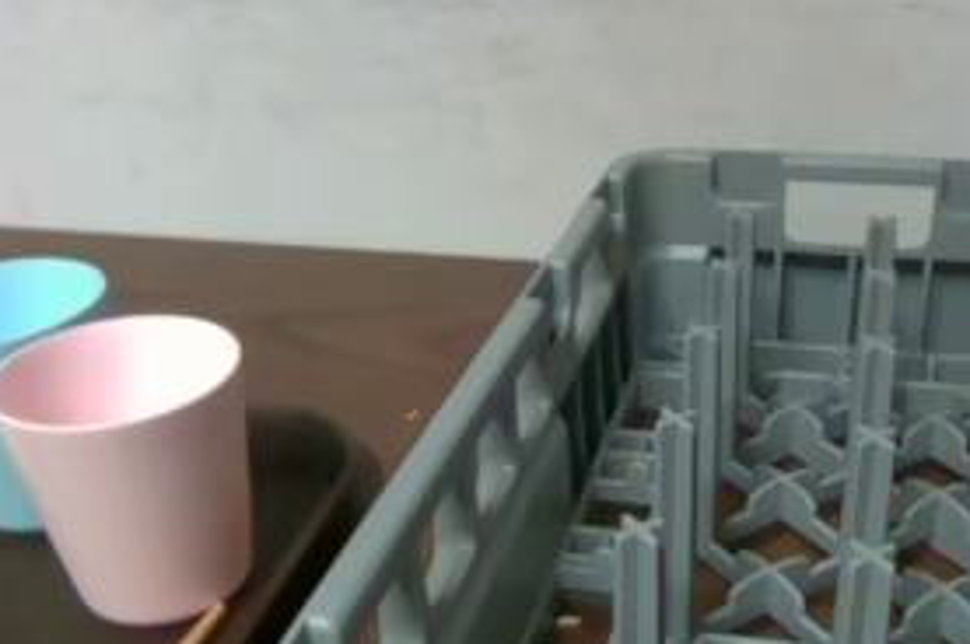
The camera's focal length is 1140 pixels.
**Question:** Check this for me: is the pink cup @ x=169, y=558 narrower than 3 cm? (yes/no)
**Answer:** No

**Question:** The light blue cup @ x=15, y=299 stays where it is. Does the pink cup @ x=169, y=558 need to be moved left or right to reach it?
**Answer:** left

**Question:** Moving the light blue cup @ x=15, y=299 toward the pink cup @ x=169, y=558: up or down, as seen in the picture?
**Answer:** down

